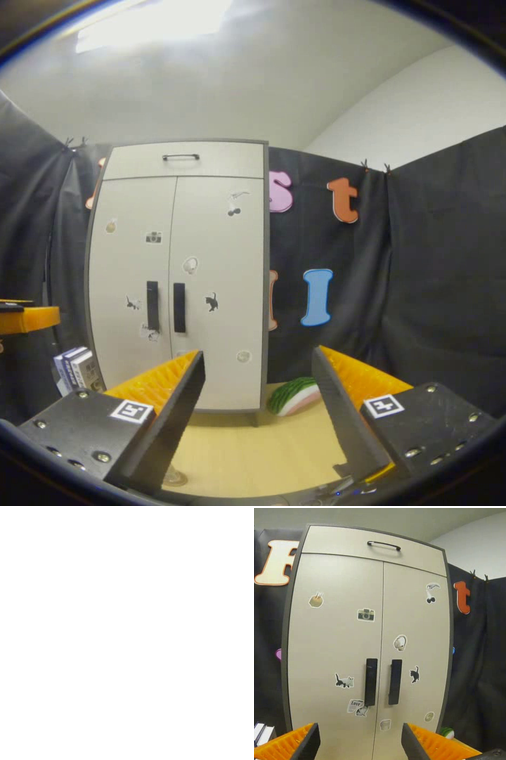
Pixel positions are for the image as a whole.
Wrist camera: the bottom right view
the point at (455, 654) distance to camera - 999 millimeters.
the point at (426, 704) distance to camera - 489 millimeters.
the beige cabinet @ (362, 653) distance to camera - 426 millimeters.
